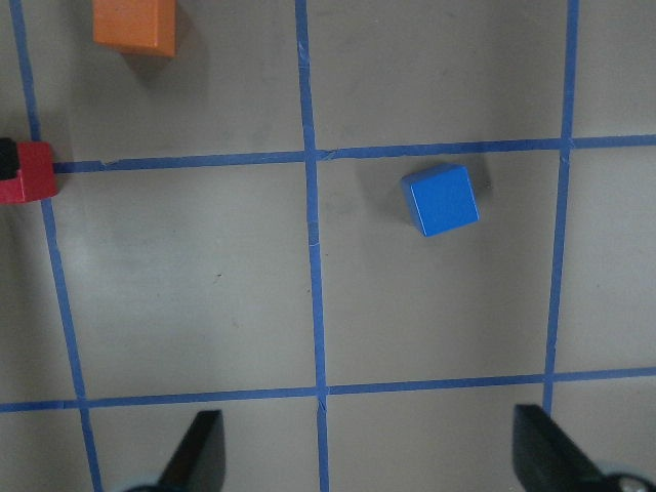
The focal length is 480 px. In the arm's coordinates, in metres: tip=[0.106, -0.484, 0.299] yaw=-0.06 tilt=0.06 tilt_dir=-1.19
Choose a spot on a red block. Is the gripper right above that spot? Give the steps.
Red block: pixel (33, 183)
Where the gripper would land: (335, 254)
Gap right in the picture ≈ -0.257 m
Gap up in the picture ≈ 0.075 m
Picture right, in the arm's axes = (cos(yaw), sin(yaw)) = (cos(-0.06), sin(-0.06)) = (0.998, -0.060)
Picture up, in the arm's axes = (-sin(yaw), cos(yaw)) = (0.060, 0.998)
Move = gap right · picture right + gap up · picture up = -0.257 · (0.998, -0.060) + 0.075 · (0.060, 0.998) = (-0.252, 0.090) m
Target = tip + move = (0.106, -0.484) + (-0.252, 0.090) = (-0.146, -0.394) m
Distance to move = √((-0.252)² + 0.090²) = 0.268 m
Lined up (within 0.02 m)? 0.268 ≥ 0.02, so no
